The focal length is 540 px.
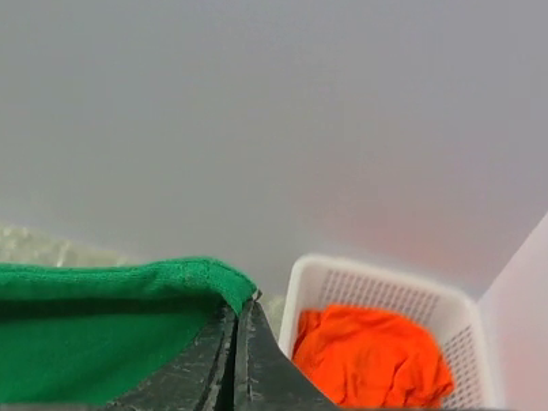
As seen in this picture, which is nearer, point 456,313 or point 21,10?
point 21,10

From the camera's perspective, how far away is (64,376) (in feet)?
0.52

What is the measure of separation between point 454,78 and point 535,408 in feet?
1.17

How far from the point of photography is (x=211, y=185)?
704 mm

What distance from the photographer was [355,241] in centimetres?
72.6

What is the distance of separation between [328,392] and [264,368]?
1.971 feet

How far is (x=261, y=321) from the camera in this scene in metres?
0.13

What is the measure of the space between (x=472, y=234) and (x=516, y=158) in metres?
0.12

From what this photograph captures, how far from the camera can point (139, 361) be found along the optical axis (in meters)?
0.16

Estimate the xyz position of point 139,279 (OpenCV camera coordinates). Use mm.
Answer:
(-36, 20, 139)

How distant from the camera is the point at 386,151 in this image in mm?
631

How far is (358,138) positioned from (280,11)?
16.5 cm

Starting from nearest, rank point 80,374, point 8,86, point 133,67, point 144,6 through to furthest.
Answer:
1. point 80,374
2. point 144,6
3. point 133,67
4. point 8,86

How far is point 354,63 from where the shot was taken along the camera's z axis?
57.1cm

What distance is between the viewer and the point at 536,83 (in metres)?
0.55

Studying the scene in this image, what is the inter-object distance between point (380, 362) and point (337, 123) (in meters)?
0.32

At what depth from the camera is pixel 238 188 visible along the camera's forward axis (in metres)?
0.70

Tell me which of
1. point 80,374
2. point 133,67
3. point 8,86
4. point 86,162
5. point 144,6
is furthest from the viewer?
point 86,162

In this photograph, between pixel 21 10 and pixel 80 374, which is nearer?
pixel 80 374

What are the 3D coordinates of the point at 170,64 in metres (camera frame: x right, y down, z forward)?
(-0.115, -0.156, 0.605)

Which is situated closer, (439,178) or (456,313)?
(439,178)

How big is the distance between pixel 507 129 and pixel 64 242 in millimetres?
625

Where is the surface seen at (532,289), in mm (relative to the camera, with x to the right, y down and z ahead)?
(304, 99, 628)
